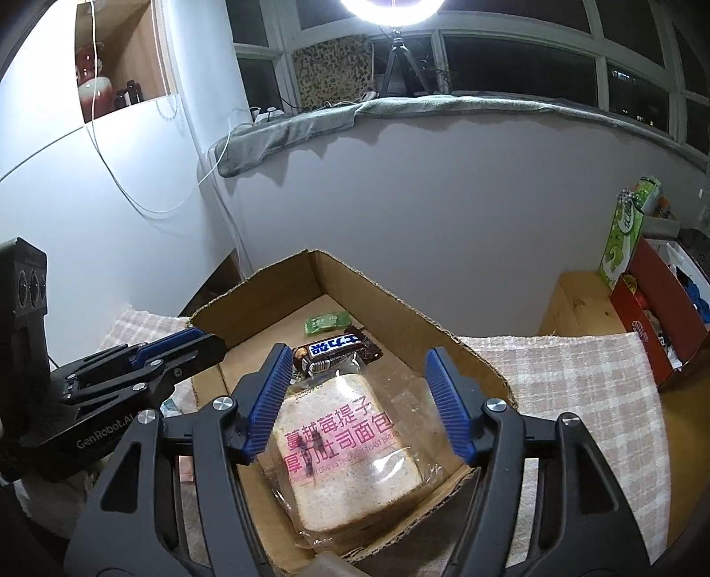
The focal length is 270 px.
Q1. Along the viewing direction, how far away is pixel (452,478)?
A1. Depth: 12.4 cm.

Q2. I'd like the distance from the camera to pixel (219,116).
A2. Maybe 65.0 cm.

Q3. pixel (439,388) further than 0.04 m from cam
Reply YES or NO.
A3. YES.

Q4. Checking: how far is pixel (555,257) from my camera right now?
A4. Approximately 58.1 cm.

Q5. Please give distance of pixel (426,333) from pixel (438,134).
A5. ~46.5 cm

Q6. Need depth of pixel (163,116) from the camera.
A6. I'd estimate 46.3 cm.

